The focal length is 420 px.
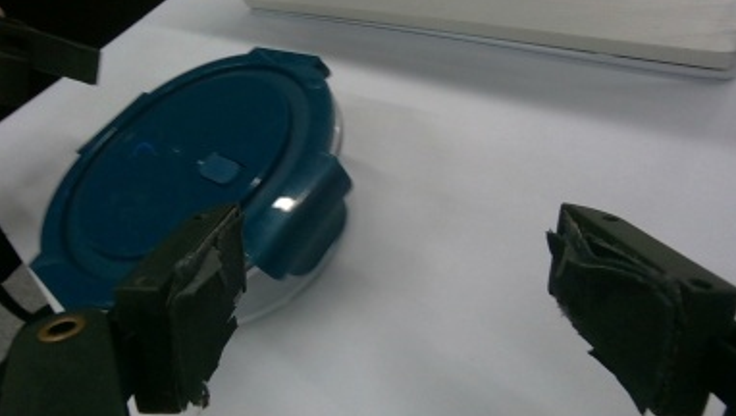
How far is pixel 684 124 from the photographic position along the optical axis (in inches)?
7.96

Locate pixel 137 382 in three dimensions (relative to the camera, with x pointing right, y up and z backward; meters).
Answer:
(-0.037, -0.028, -0.067)

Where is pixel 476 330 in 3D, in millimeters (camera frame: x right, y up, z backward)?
(46, -51, -176)

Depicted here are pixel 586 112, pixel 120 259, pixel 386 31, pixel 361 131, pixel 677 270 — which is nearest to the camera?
pixel 677 270

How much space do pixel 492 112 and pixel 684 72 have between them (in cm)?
9.7

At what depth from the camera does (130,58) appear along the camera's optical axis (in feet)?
1.398

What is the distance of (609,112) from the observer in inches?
8.61

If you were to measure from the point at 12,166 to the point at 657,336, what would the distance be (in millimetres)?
469

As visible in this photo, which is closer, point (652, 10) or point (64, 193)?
point (64, 193)

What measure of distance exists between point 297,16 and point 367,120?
17.0 cm

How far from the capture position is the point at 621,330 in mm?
74

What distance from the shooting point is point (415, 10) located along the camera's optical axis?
30.4cm

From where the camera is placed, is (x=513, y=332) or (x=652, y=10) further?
(x=652, y=10)

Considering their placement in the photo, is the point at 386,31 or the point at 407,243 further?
the point at 386,31

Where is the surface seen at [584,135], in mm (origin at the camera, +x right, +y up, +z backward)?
(111, 37, -215)

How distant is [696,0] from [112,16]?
674 mm

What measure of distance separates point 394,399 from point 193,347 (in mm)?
120

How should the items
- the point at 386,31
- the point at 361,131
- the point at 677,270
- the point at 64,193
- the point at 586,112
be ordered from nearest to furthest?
the point at 677,270 → the point at 64,193 → the point at 586,112 → the point at 361,131 → the point at 386,31

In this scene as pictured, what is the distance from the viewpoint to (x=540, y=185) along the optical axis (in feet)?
0.677

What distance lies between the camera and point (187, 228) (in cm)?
8.4

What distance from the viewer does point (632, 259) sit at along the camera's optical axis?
72 millimetres

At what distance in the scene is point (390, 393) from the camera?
0.171 m
